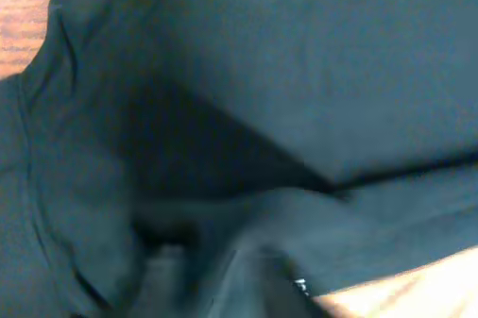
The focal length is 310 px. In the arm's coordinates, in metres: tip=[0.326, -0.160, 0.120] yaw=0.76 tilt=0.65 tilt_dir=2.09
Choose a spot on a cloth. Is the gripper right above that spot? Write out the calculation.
Cloth: at (235, 116)
Where the gripper would land: (183, 227)
Error right in the image ≈ 0.035 m
Error up in the image ≈ 0.079 m
Image right, in the arm's axes = (cos(yaw), sin(yaw)) = (cos(0.76), sin(0.76)) = (0.725, 0.689)
Image up, in the arm's axes = (-sin(yaw), cos(yaw)) = (-0.689, 0.725)
Move = error right × image right + error up × image up = 0.035 × (0.725, 0.689) + 0.079 × (-0.689, 0.725) = (-0.029, 0.081) m
Goal = tip + move = (0.326, -0.160) + (-0.029, 0.081) = (0.297, -0.079) m
Distance to move = √((-0.029)² + 0.081²) = 0.086 m
Lined up (within 0.02 m)? 0.086 ≥ 0.02, so no
